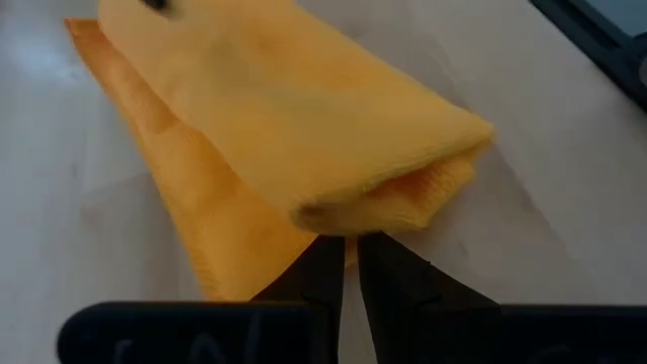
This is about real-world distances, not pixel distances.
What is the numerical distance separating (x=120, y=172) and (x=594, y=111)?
0.209 metres

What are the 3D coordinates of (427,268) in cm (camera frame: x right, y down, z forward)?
(2.3, 1.9, 7.3)

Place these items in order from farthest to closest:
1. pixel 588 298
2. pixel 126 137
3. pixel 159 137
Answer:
1. pixel 126 137
2. pixel 159 137
3. pixel 588 298

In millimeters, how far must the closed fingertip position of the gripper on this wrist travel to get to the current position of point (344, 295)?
21

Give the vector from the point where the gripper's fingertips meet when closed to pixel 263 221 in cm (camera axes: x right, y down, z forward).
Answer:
(-3.3, -0.5, 1.0)

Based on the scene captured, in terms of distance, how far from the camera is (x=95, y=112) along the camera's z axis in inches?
7.14

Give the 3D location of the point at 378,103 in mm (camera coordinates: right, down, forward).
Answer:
(18, -28, 111)

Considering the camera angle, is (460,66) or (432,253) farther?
(460,66)

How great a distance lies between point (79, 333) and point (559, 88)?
0.169 metres

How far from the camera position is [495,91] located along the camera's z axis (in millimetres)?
140

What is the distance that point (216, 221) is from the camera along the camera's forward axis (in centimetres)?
12.4

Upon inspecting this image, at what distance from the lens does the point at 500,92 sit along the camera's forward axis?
0.140 meters

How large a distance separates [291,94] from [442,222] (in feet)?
0.235

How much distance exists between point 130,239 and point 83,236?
2.6cm

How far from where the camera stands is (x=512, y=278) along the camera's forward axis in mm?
107

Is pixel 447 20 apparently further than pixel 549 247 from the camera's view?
Yes

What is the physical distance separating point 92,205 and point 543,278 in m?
0.187

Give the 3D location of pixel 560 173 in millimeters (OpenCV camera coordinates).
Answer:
(86, -4, 119)

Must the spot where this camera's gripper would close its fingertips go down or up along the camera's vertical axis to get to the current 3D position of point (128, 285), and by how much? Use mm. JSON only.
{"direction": "down", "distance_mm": 21}

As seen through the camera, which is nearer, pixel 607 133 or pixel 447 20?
pixel 607 133

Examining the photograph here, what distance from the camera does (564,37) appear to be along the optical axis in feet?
0.479

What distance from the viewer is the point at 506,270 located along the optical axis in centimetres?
10.8

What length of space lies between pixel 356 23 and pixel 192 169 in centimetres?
11.4

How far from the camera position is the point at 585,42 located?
0.142m

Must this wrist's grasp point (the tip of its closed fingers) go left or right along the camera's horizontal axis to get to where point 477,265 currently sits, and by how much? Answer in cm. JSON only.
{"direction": "right", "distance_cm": 4.1}

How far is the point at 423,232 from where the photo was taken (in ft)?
0.391

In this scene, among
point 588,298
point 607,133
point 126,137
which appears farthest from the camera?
point 126,137
